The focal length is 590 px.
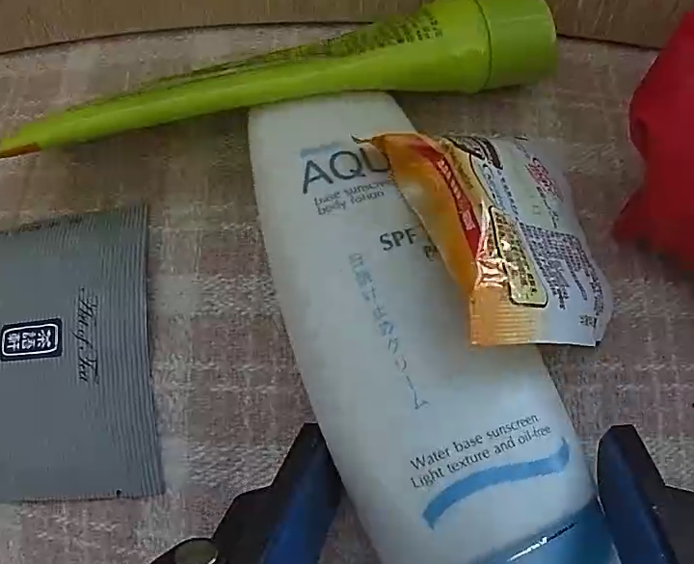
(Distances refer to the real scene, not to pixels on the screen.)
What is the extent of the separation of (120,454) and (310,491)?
2.09 inches

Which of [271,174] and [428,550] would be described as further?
[271,174]

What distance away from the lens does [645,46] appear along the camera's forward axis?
15.9 cm

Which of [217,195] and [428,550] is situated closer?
[428,550]

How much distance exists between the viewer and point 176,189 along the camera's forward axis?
5.99 inches

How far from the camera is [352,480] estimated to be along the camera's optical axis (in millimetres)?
106

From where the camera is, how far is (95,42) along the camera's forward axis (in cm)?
17.5

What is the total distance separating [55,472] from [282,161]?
0.298 ft

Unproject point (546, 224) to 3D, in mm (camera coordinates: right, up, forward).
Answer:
(40, 12, 116)

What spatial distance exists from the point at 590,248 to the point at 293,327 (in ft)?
0.250

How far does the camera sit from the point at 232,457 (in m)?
0.128

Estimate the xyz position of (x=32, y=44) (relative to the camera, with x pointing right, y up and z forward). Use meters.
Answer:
(-0.114, 0.080, 0.175)

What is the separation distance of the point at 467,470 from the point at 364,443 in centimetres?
1.9

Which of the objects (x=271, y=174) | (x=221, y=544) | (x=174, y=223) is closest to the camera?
(x=221, y=544)

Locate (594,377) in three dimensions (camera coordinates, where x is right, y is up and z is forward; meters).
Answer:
(0.057, -0.022, 0.127)

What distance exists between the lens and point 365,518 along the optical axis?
0.344 ft

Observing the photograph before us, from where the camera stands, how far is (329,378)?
109 millimetres

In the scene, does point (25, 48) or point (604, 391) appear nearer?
point (604, 391)

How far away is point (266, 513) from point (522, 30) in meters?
0.121

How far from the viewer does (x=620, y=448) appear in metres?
0.098

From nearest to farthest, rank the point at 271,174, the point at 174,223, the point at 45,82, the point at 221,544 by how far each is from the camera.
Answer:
the point at 221,544 < the point at 271,174 < the point at 174,223 < the point at 45,82

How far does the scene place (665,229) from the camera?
4.68 inches
